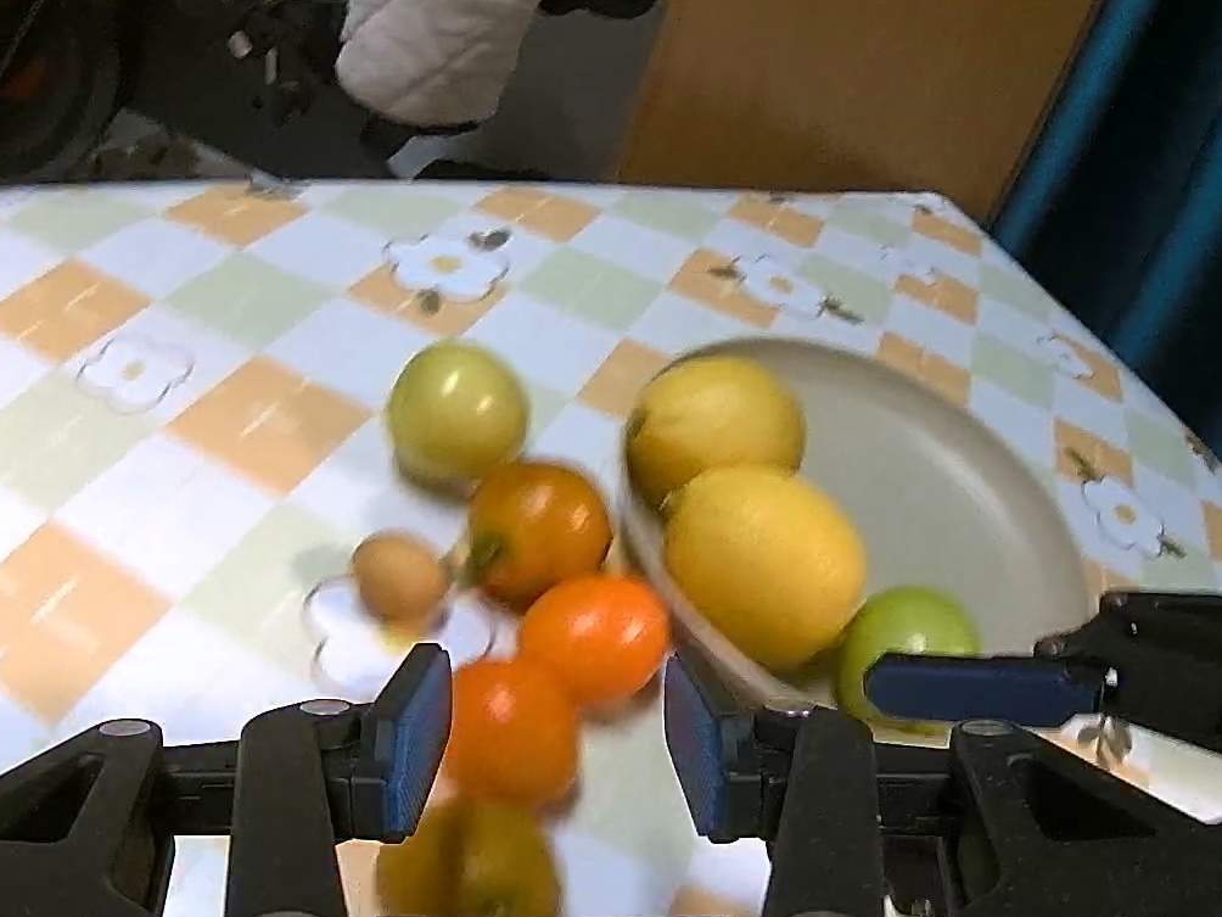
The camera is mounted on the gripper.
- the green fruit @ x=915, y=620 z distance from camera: 9.9 inches
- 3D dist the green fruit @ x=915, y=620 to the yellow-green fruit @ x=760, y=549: 2.1 inches
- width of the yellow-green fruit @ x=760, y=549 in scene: 2.5 inches
